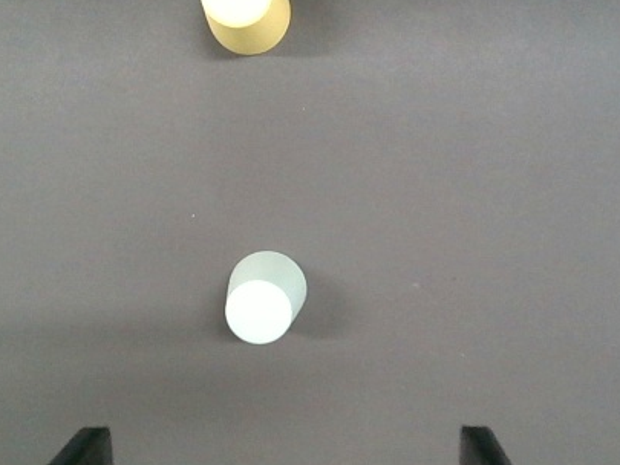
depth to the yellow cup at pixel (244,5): 17 inches
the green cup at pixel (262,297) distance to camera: 20 inches
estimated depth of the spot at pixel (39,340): 24 inches
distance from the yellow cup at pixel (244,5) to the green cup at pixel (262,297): 9 inches
